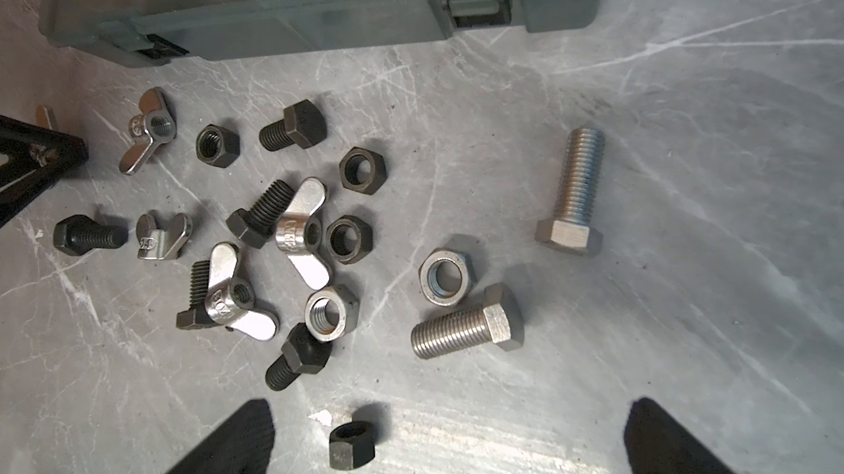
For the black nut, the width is 2.1 cm.
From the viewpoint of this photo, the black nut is 17.3 cm away.
